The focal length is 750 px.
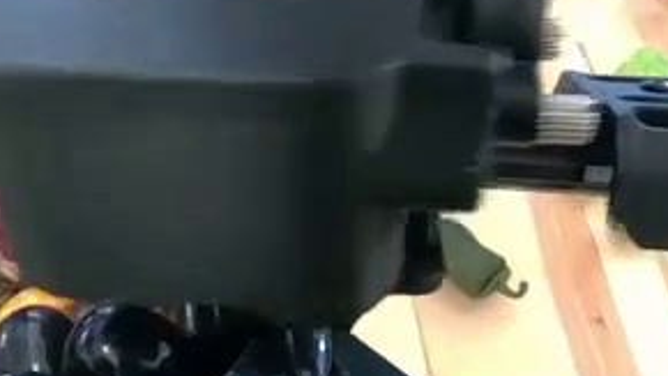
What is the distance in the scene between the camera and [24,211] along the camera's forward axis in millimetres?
83

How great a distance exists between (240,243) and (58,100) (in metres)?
0.025

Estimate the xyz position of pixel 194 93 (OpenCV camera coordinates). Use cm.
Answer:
(-1.4, -0.9, 7.3)

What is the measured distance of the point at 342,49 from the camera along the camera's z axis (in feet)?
0.245

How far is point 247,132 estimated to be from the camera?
0.246 ft

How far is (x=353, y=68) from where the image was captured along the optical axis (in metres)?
0.073

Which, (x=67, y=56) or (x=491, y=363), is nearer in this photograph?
(x=67, y=56)

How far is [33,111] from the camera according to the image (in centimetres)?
7.6

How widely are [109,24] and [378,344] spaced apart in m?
0.444

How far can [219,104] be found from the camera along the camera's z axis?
7.4 centimetres

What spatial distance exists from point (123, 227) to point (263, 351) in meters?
0.027

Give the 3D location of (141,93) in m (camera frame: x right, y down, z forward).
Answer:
(-0.020, -0.010, 0.074)

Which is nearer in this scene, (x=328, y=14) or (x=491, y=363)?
(x=328, y=14)

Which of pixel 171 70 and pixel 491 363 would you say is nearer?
pixel 171 70

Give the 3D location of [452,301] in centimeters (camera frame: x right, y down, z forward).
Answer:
(7.8, 7.8, 52.2)

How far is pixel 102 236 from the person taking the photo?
0.083 meters

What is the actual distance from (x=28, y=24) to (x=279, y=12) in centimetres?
2.8

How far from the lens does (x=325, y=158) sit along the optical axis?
76mm

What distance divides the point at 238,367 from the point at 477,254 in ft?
1.398

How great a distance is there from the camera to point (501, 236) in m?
0.549

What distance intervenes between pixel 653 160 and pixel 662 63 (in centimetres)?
54.4
